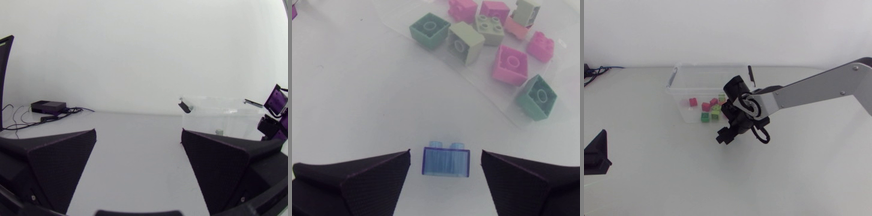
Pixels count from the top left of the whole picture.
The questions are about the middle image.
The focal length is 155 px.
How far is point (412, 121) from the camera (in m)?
0.136
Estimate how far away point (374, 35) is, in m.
0.165
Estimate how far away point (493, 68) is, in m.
0.151
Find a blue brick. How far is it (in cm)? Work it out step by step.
Location: (446, 163)
Endpoints: (423, 158), (469, 160)
Span in pixels = sqrt((469 - 423)^2 + (160 - 158)^2) = 46 px
Physical span: about 3.2 cm
Distance from the camera = focal length * physical span / span in pixels = 155 * 3.2 / 46 = 10.8 cm
